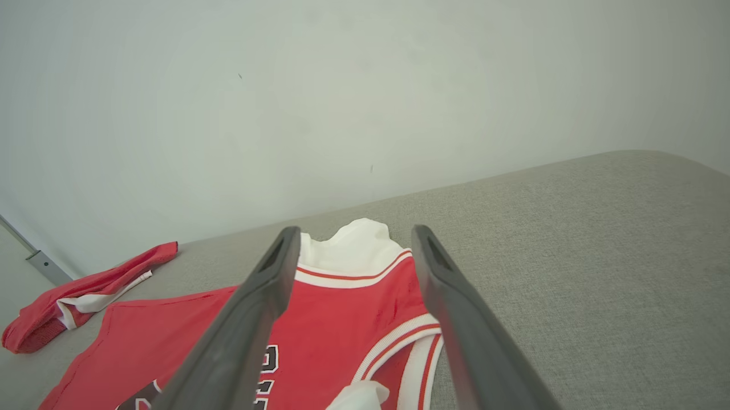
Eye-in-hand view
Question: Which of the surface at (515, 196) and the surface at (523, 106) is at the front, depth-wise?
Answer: The closer one is the surface at (515, 196).

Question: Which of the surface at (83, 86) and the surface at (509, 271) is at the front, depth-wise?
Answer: The closer one is the surface at (509, 271).

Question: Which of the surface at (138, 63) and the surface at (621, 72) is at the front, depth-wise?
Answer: The closer one is the surface at (621, 72).

